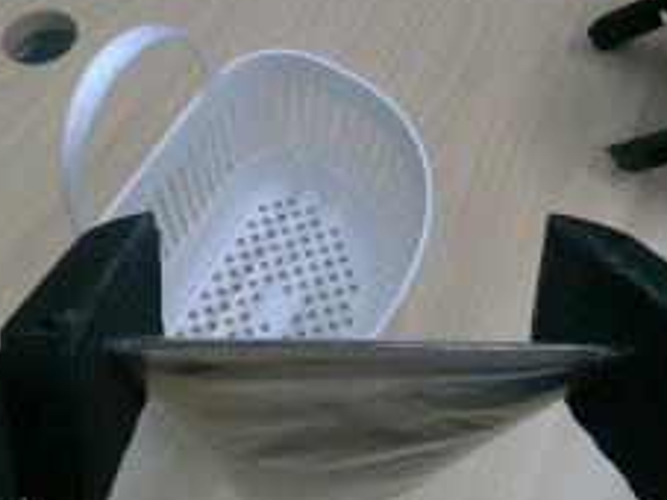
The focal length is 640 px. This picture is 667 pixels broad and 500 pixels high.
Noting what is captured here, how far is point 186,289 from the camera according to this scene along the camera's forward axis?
1.080 ft

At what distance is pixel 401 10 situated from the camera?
435 mm

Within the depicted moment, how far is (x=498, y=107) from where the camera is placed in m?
0.404

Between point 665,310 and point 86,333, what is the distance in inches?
2.58

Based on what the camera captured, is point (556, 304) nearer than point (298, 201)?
Yes

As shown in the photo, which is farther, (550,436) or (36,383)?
(550,436)

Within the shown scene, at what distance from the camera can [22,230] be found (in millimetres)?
345

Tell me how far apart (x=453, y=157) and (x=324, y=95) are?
4.70 inches

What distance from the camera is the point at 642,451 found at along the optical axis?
79 mm

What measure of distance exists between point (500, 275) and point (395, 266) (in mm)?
81

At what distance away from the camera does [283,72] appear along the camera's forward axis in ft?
0.946

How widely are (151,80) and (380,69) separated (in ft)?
0.485

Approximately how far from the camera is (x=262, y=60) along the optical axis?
11.03 inches

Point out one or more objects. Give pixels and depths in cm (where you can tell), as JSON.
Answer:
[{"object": "basket", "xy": [304, 222], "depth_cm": 35.5}, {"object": "silvery foil pouch", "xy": [339, 427]}]

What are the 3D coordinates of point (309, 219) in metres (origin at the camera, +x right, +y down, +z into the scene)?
(-0.014, -0.017, 0.356)

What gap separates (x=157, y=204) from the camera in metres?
0.271

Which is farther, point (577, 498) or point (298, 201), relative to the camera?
point (298, 201)

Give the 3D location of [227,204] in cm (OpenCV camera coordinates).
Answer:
(-5.7, -2.5, 34.0)
